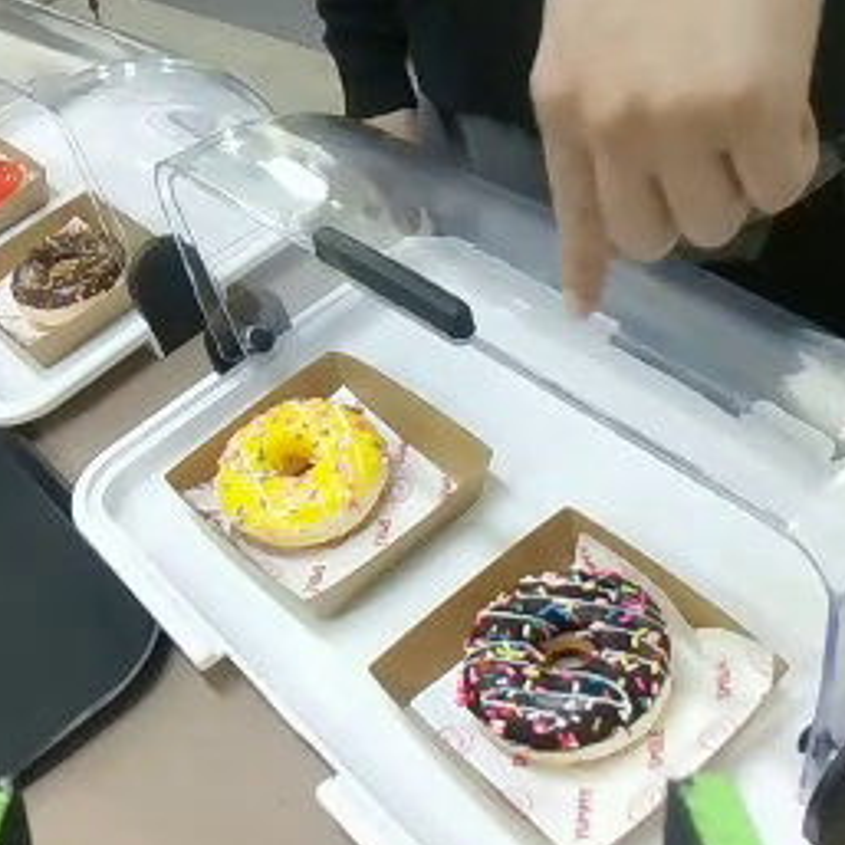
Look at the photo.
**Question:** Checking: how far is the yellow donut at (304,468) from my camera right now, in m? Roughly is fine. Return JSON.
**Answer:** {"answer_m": 0.62}

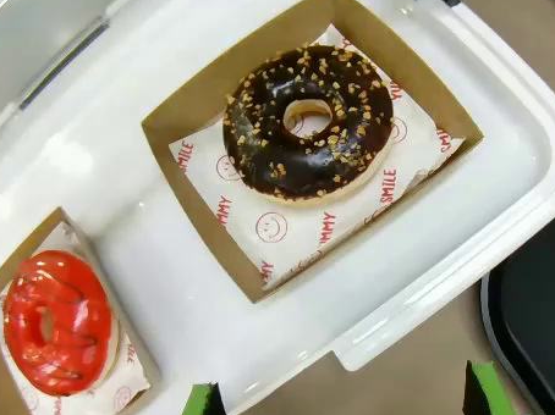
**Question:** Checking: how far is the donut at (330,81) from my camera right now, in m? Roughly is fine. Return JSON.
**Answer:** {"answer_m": 0.22}

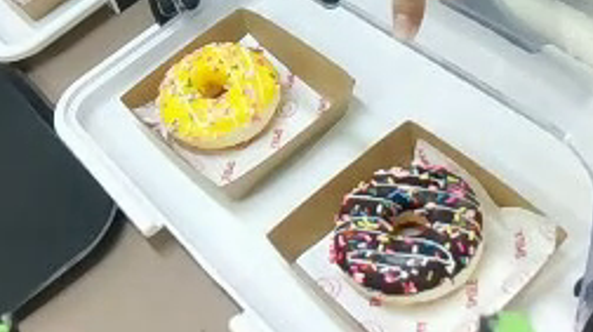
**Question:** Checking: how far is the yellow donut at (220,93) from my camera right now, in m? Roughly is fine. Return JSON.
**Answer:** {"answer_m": 0.62}

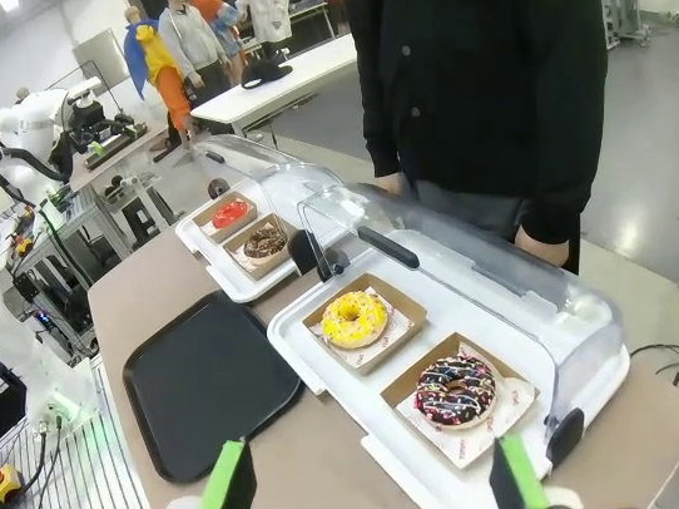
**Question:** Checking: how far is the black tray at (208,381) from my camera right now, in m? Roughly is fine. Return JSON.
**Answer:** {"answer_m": 0.67}

